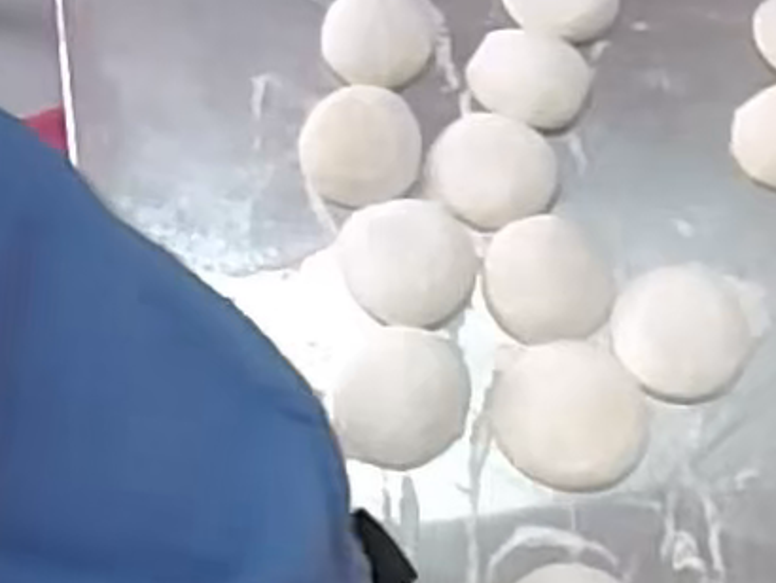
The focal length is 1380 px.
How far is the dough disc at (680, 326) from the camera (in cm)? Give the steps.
Endpoints: (609, 332), (752, 332)
Actual size ≈ 4.2 cm
Size in the image = 752 - 609 = 143 px
Depth = focal length * actual size / size in the image = 1380 * 4.2 / 143 = 40.5 cm
